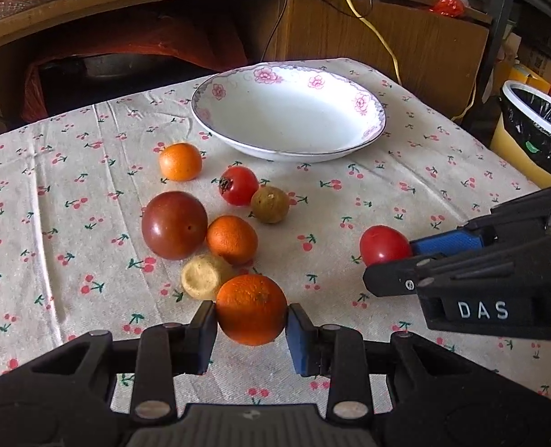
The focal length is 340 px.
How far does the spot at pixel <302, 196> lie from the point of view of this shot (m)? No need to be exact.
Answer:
0.26
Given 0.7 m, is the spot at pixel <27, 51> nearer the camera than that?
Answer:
yes
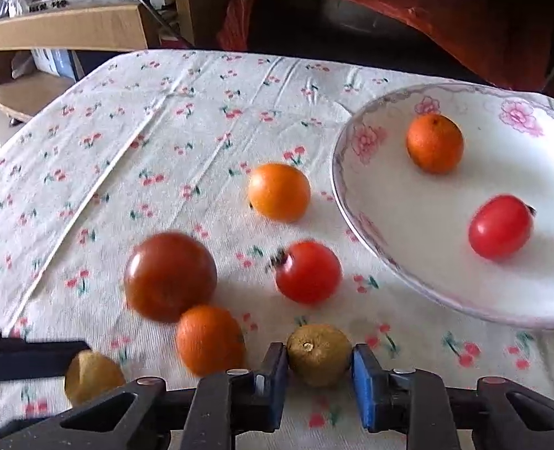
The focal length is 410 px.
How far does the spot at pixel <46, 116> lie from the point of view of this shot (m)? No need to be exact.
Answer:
0.32
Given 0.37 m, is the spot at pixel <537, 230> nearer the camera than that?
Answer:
yes
